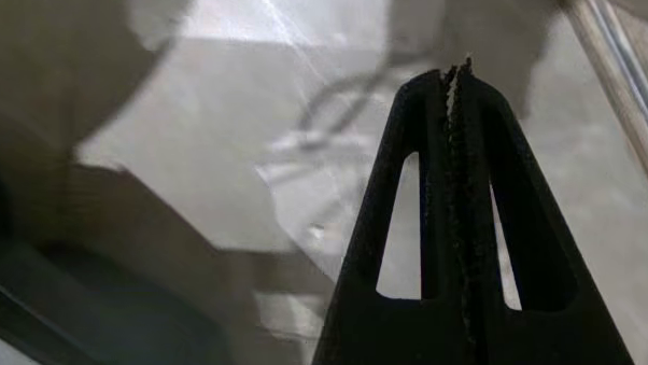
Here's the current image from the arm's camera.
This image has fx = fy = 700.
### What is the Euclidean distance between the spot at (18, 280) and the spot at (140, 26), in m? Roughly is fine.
Around 0.24 meters

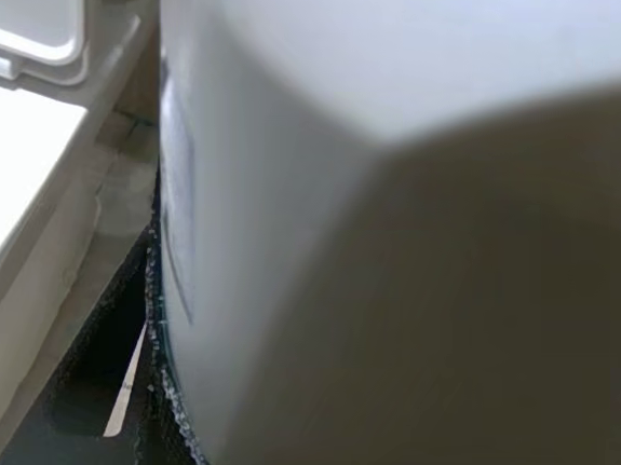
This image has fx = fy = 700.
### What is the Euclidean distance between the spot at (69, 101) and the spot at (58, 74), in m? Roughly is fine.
Around 0.02 meters

